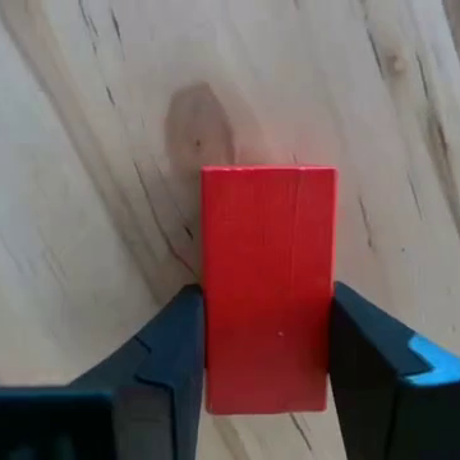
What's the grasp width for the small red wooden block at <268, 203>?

about 2.8 cm

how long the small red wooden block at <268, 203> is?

about 5.6 cm

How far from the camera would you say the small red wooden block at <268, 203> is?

about 8.8 cm

